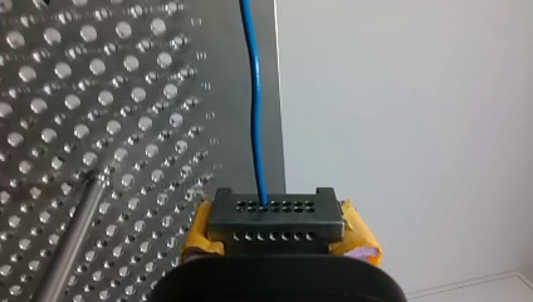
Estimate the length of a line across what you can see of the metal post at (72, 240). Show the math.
Real size ~ 1.0 cm
Edges: (63, 236), (81, 244)
Size in the image = sqrt((81 - 63)**2 + (244 - 236)**2) = 20 px
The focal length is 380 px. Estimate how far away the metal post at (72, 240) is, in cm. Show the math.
Depth = focal length * real size / size in the image = 380 * 1.0 / 20 = 19.0 cm
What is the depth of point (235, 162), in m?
0.276
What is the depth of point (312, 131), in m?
0.919
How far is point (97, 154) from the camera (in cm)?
25.4
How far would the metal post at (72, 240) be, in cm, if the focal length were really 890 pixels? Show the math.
Depth = focal length * real size / size in the image = 890 * 1.0 / 20 = 44.5 cm
